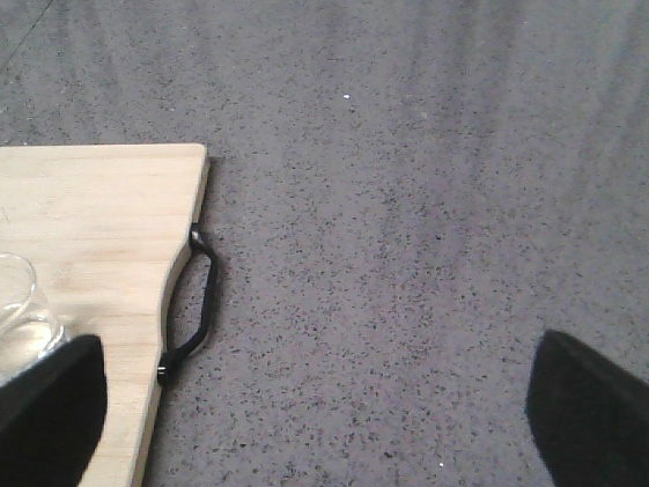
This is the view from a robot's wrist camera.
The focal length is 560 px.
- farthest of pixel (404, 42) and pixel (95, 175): pixel (404, 42)
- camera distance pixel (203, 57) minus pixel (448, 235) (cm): 16.6
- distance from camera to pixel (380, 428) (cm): 29.4
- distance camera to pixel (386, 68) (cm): 52.9
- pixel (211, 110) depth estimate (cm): 49.0
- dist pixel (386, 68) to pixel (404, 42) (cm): 5.4
